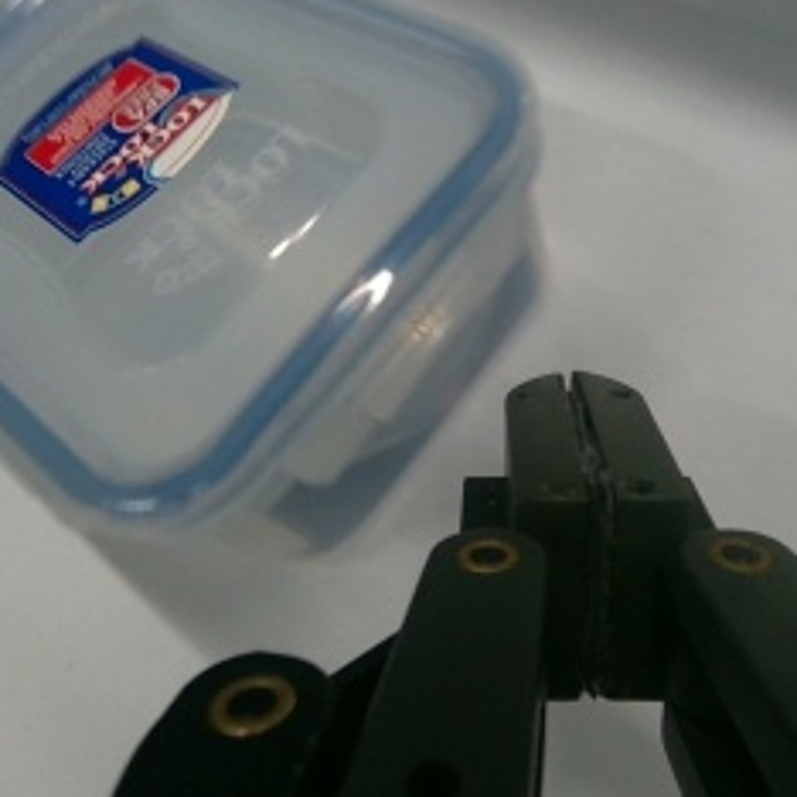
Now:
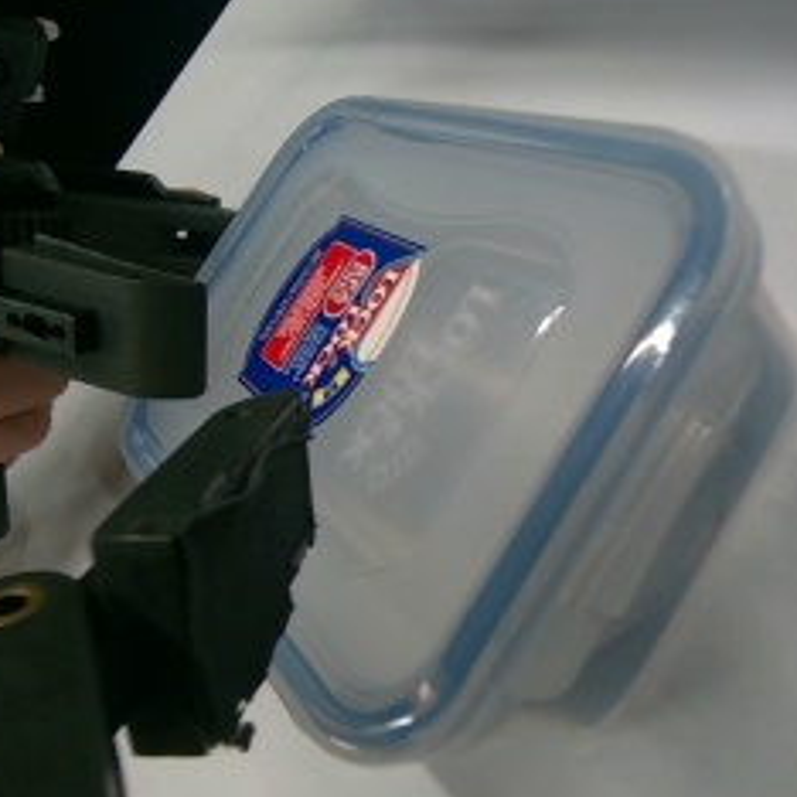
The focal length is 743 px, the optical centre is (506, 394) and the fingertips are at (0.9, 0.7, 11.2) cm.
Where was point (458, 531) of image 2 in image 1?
[247, 331]
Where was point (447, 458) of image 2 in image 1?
[242, 271]
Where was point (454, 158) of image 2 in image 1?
[275, 13]
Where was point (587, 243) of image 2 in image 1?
[398, 112]
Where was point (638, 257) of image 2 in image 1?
[441, 133]
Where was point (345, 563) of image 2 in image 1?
[118, 356]
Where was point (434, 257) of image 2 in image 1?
[246, 94]
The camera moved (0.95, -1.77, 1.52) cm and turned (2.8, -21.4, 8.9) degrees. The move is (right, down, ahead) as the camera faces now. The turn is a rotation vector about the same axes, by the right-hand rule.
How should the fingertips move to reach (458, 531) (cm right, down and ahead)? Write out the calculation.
Same point in image 1: (247, 331)
Lens distortion: small
With the camera's turn undone = (247, 331) rotated by (-2.8, 21.4, -8.9) degrees = (530, 388)
Disparity in y = 388 − 531 = -143 px
Pixels from centre = 388 − 394 = -6 px
Depth = (focal length × move down − pixels from centre × move ahead) / disparity = (743 × (-1.77) − (-6) × 1.52) / (-143) = (-1315.11 − (-9.12)) / (-143) = -1305.99 / (-143) = 9.1 cm
Right of the camera = (x − centre x) × depth / focal length = (458 − 506) × 9.1 / 743 = -0.6 cm
Down from the camera = (y − centre y) × depth / focal length = (531 − 394) × 9.1 / 743 = 1.7 cm
Offset = (right, down, depth) − fingertips = (-0.6, 1.7, 9.1) − (0.9, 0.7, 11.2) = (-1.5, 1.0, -2.1) cm
Between the fingers? yes
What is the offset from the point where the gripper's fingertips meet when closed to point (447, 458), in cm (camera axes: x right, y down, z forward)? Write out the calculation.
Same point in image 1: (242, 271)
Lens distortion: small
With the camera's turn undone = (242, 271) rotated by (-2.8, 21.4, -8.9) degrees = (518, 333)
Disparity in y = 333 − 458 = -125 px
Pixels from centre = 333 − 394 = -61 px
Depth = (focal length × move down − pixels from centre × move ahead) / disparity = (743 × (-1.77) − (-61) × 1.52) / (-125) = (-1315.11 − (-92.72)) / (-125) = -1222.39 / (-125) = 9.8 cm
Right of the camera = (x − centre x) × depth / focal length = (447 − 506) × 9.8 / 743 = -0.8 cm
Down from the camera = (y − centre y) × depth / focal length = (458 − 394) × 9.8 / 743 = 0.8 cm
Offset = (right, down, depth) − fingertips = (-0.8, 0.8, 9.8) − (0.9, 0.7, 11.2) = (-1.7, 0.1, -1.4) cm
Between the fingers? yes
